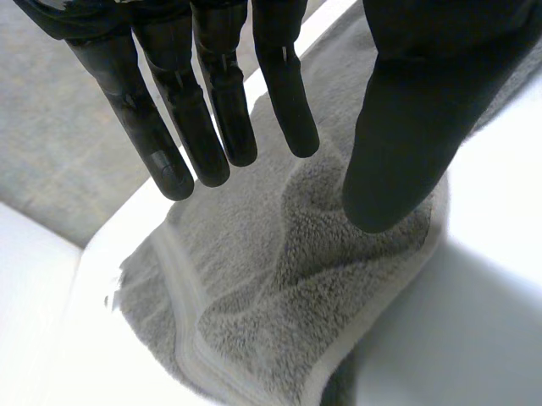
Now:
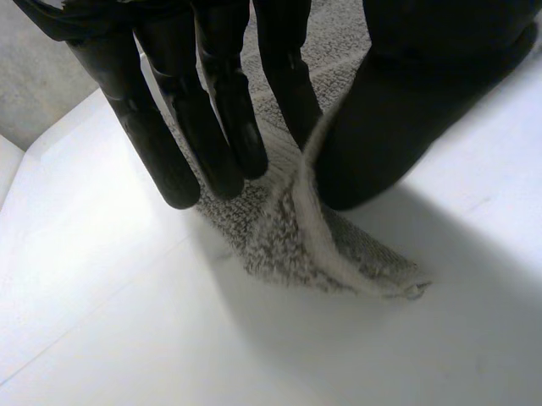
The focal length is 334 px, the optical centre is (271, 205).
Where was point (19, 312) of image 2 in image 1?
out of view
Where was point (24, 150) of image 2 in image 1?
[82, 249]
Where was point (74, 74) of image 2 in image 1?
[117, 183]
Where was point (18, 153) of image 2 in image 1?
[78, 253]
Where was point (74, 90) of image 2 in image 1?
[119, 194]
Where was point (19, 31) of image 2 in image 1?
[76, 159]
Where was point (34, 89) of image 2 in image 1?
[88, 199]
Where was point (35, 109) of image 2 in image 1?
[90, 214]
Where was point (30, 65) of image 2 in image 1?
[84, 182]
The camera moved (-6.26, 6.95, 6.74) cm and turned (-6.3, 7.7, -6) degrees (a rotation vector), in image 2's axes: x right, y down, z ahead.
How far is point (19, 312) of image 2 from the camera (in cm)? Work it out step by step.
Match in image 1: out of view, so can't triangulate
Depth ≈ 25.0 cm
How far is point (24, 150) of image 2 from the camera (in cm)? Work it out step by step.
Match in image 1: (82, 249)
Lens distortion: small
Without the rotation = (82, 249) rotated by (6.3, -7.7, 6) degrees = (17, 190)
Shift in y = 190 - 150 = 40 px
Pixels from centre = 190 - 205 = -15 px
Depth = (focal length * move down - pixels from centre * move ahead) / shift = (334 * 6.95 - (-15) * 6.74) / 40 = (2321.3 - (-101.1)) / 40 = 2422.4 / 40 = 60.6 cm
